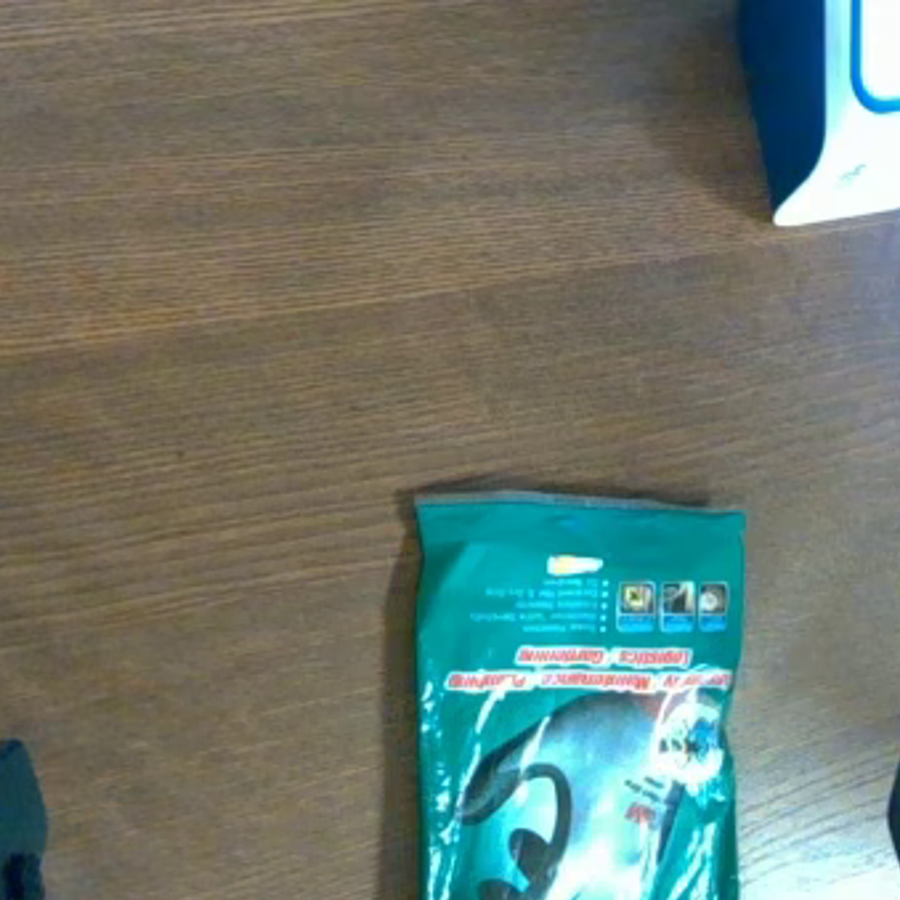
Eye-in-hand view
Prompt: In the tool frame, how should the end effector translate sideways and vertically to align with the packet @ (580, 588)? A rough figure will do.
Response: right: 0.04 m; down: 0.12 m

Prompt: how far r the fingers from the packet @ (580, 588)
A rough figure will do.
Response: about 0.25 m

